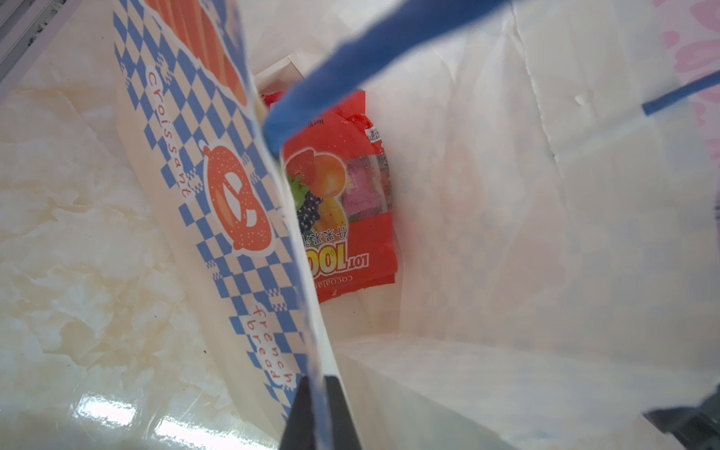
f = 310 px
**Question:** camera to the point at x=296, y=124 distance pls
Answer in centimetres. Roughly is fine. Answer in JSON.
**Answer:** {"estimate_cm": 7}

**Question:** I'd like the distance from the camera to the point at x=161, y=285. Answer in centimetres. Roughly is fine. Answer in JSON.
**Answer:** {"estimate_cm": 26}

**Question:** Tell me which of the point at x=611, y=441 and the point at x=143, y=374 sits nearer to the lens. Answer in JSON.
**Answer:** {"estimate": "point at x=143, y=374"}

